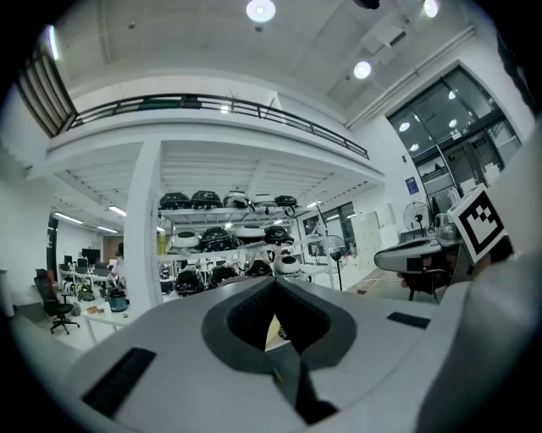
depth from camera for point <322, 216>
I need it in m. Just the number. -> 1.74
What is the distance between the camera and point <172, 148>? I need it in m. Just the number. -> 1.17
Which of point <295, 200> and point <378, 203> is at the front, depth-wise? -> point <295, 200>
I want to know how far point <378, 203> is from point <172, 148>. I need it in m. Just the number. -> 5.10
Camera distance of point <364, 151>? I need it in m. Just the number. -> 3.57
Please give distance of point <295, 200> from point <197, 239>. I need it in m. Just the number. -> 1.25
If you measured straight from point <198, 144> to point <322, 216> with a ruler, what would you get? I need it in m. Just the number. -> 1.83
